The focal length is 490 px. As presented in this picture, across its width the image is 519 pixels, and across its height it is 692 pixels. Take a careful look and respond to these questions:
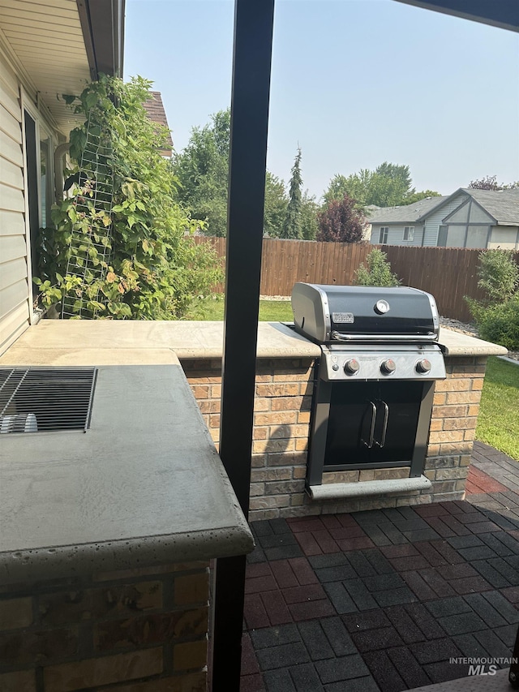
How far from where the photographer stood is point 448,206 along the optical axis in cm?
1973

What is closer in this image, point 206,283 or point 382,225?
point 206,283

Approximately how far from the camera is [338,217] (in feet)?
59.9

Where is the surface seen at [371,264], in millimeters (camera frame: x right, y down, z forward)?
(2879, -2079, 12531)

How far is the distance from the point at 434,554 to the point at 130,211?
295 centimetres

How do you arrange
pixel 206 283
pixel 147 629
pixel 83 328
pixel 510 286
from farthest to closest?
pixel 510 286 > pixel 206 283 > pixel 83 328 > pixel 147 629

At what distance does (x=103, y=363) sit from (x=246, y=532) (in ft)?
4.26

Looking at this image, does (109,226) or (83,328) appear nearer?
(83,328)

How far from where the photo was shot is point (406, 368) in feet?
8.23

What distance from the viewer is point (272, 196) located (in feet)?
47.6

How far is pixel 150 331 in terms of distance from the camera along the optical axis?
2658mm

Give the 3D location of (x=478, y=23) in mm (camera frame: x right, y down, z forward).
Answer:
(561, -826, 1255)

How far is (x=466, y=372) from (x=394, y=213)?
22.1m

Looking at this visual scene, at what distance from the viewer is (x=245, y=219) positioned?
114cm

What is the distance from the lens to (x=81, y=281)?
345cm

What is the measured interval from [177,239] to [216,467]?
347 cm

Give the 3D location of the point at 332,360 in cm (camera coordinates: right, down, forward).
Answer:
(37, 7, 244)

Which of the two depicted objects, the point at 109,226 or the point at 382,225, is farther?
the point at 382,225

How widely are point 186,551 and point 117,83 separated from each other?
11.0 feet

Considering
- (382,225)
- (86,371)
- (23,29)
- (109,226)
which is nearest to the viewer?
(86,371)

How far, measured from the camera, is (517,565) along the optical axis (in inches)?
92.3

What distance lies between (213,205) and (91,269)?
1294 centimetres

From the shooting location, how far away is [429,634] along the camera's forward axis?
1914 mm
